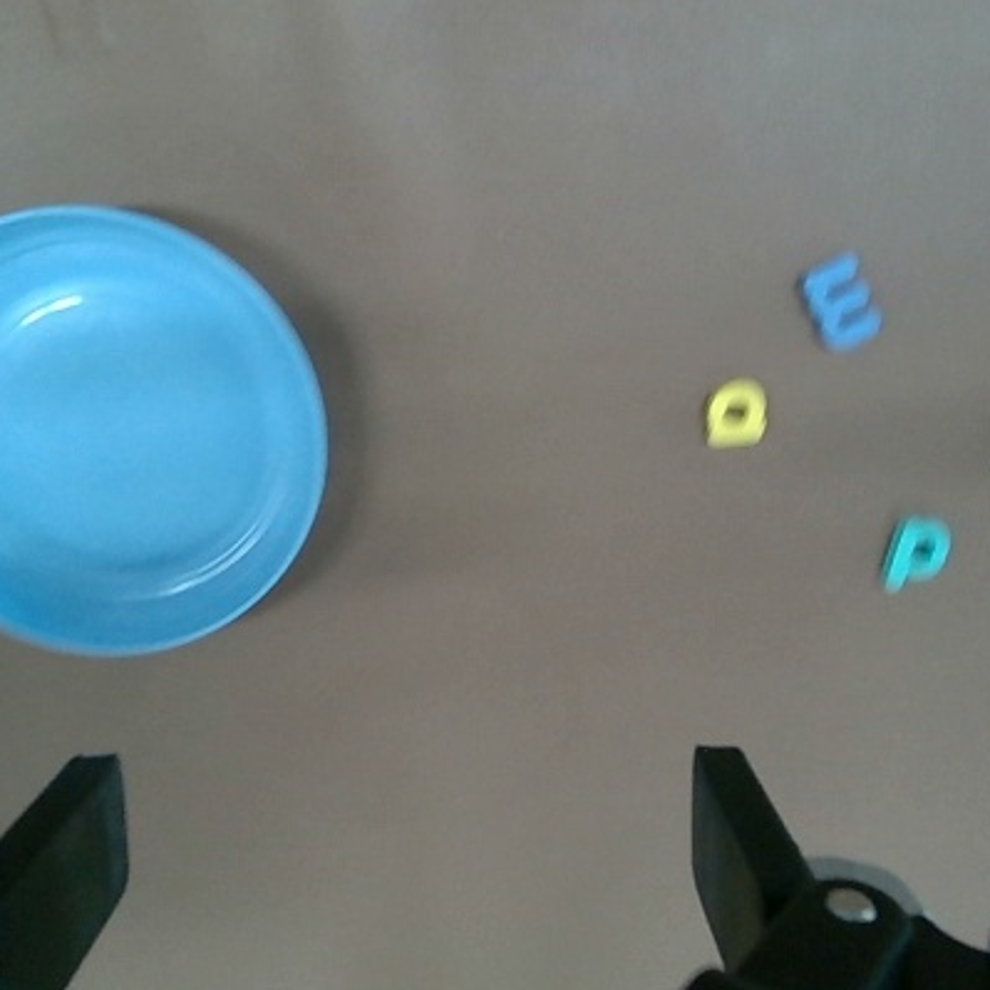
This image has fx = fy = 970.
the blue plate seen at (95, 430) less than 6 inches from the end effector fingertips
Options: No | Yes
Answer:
No
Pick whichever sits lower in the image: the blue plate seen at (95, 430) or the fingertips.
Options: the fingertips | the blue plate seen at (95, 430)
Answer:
the fingertips
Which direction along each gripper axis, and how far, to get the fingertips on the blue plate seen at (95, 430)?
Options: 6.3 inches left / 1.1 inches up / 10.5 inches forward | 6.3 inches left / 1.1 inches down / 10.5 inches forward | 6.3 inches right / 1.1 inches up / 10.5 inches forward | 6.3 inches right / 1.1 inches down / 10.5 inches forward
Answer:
6.3 inches left / 1.1 inches up / 10.5 inches forward
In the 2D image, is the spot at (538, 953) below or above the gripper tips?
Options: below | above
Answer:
below
